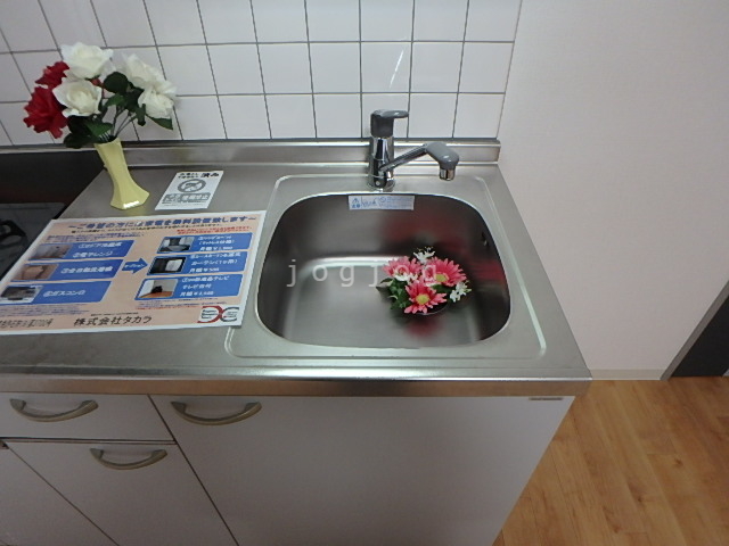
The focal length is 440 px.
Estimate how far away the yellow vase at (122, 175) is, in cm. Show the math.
Edges: (113, 140), (132, 208)
Real span ≈ 13.7 cm
Apparent span = sqrt((132 - 113)^2 + (208 - 140)^2) = 71 px
Depth = focal length * real span / apparent span = 440 * 13.7 / 71 = 84.9 cm
